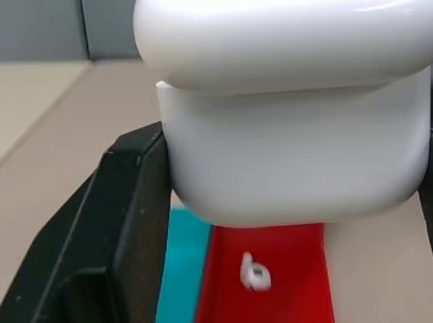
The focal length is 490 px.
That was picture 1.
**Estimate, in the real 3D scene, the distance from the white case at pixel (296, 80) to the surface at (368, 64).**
11 mm

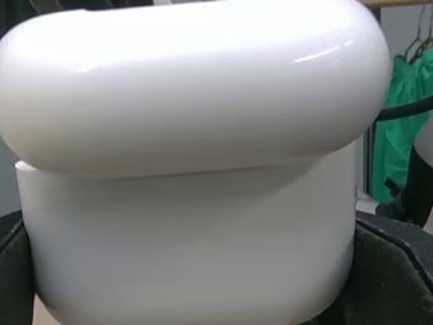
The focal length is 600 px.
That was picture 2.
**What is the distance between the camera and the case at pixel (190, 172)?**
80 mm

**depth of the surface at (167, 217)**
86 mm

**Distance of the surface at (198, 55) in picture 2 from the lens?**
71 mm

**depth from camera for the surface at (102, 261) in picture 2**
86 mm

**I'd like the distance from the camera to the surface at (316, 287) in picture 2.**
86 mm

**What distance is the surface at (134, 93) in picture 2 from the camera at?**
70 mm

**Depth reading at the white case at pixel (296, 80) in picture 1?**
75 mm

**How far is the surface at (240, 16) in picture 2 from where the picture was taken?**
74 mm

